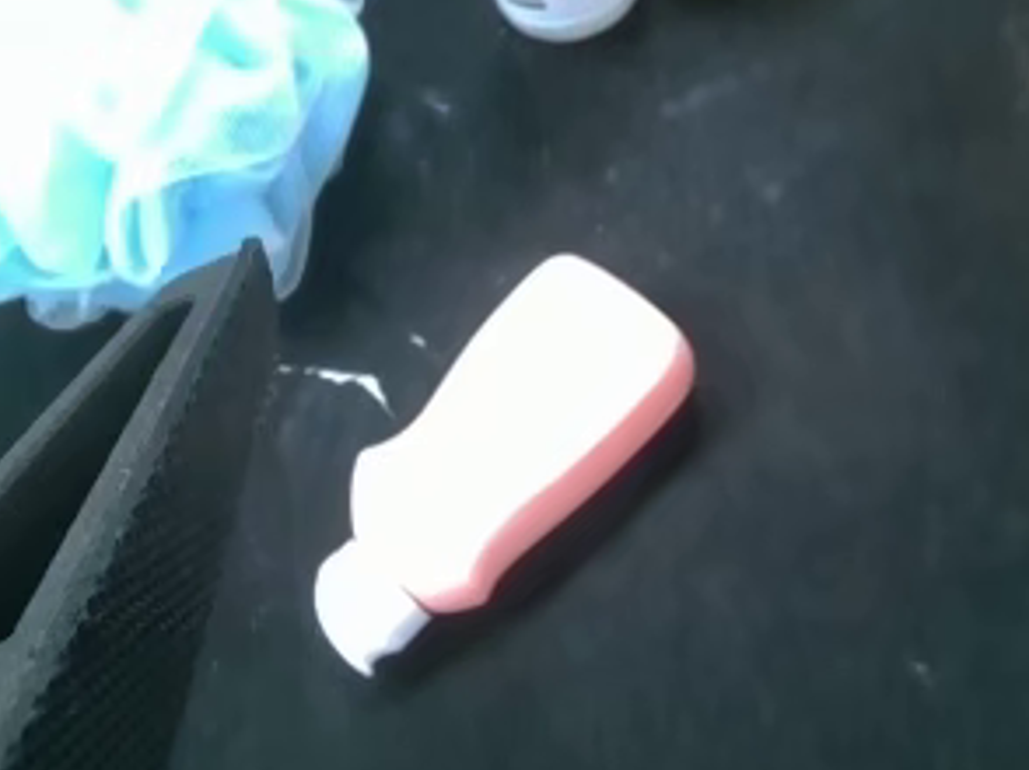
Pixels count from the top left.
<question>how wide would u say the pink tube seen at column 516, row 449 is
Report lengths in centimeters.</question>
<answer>4.4 centimeters.</answer>
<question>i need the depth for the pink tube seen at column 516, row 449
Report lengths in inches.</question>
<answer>11.3 inches.</answer>
